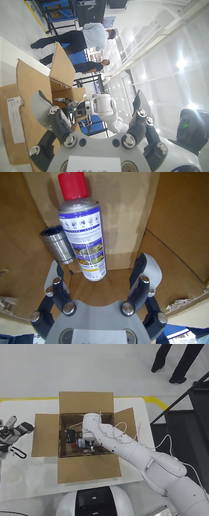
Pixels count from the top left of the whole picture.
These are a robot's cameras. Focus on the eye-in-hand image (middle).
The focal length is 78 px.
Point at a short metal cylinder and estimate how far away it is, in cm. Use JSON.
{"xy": [57, 245], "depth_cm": 13.6}
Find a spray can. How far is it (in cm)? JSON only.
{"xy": [82, 237], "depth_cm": 10.8}
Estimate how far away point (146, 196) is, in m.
0.134
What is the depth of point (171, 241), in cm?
11.5
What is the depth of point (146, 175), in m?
0.113
